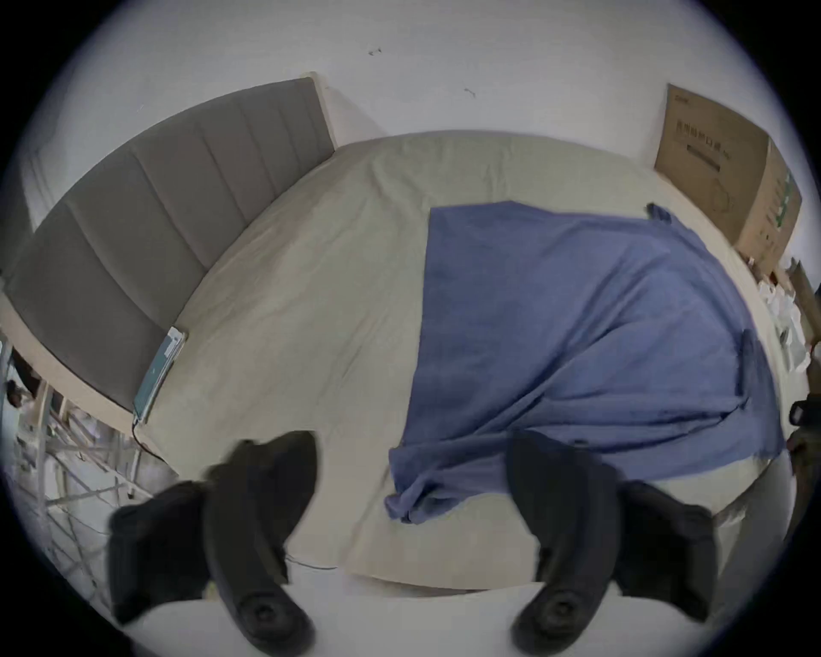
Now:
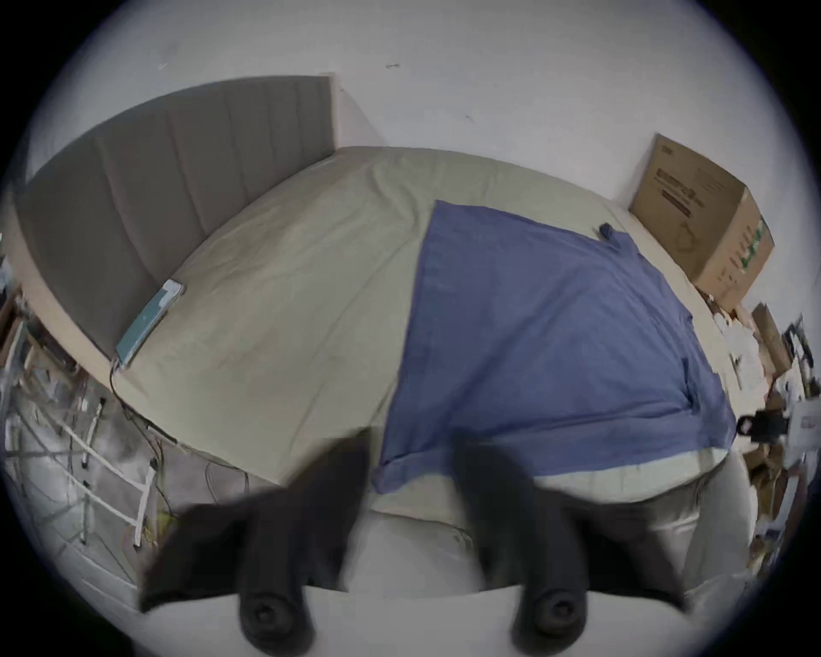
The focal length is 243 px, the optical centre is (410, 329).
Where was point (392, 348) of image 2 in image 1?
[402, 397]
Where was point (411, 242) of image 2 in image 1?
[420, 247]
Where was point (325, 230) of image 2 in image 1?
[322, 246]
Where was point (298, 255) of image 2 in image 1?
[294, 283]
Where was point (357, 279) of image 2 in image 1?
[358, 306]
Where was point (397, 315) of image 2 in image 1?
[407, 351]
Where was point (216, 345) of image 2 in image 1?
[220, 400]
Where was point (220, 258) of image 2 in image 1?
[220, 296]
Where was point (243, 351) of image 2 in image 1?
[244, 407]
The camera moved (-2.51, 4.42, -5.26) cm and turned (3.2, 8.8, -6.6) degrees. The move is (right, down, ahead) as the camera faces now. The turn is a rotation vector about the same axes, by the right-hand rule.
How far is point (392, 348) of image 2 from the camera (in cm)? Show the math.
In image 1: (402, 397)
Lens distortion: small
Without the rotation = (402, 397) rotated by (-3.2, -8.8, 6.6) degrees = (355, 410)
Shift in y = 410 - 348 = 62 px
Pixels from centre = 410 - 329 = 81 px
Depth = (focal length * move down - pixels from centre * move ahead) / shift = (243 * 4.42 - 81 * (-5.26)) / 62 = (1074.06 - (-426.06)) / 62 = 1500.12 / 62 = 24.2 cm
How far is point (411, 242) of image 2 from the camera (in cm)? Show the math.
In image 1: (420, 247)
Lens distortion: small
Without the rotation = (420, 247) rotated by (-3.2, -8.8, 6.6) degrees = (391, 261)
Shift in x = 391 - 411 = -20 px
Pixels from centre = 391 - 410 = -19 px
Depth = (focal length * move right - pixels from centre * move ahead) / shift = (243 * (-2.51) - (-19) * (-5.26)) / (-20) = (-609.93 - 99.94) / (-20) = -709.87 / (-20) = 35.5 cm
